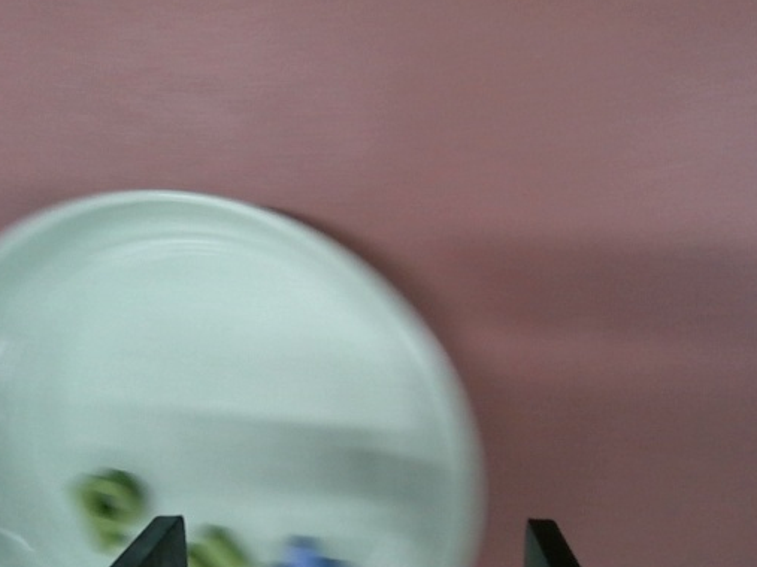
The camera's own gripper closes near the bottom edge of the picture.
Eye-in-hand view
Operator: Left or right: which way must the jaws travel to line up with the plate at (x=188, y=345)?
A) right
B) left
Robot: B
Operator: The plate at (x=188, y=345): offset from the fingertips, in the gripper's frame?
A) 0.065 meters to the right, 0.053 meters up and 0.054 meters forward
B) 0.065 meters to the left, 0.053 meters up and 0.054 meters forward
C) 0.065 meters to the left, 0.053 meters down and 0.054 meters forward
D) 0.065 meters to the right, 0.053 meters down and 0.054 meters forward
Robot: B
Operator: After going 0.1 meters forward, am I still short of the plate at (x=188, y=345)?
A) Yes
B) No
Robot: B
